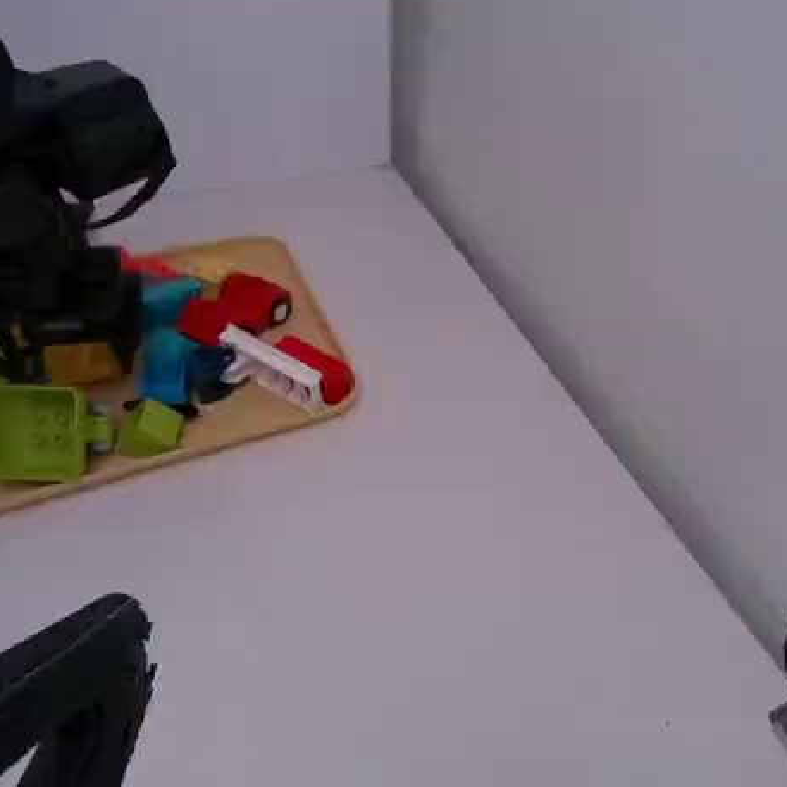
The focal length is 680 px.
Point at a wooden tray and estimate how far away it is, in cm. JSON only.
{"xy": [252, 415], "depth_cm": 53.7}
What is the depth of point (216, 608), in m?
0.42
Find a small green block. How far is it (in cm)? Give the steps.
Position in the image: (152, 426)
Edges: (125, 421), (176, 446)
Apparent size = √((176 − 125)² + (446 − 421)²) = 57 px
True size ≈ 3.9 cm
Distance from the camera = focal length × true size / apparent size = 680 × 3.9 / 57 = 46.5 cm
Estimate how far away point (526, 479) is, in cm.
52.3
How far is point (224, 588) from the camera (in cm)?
43.4
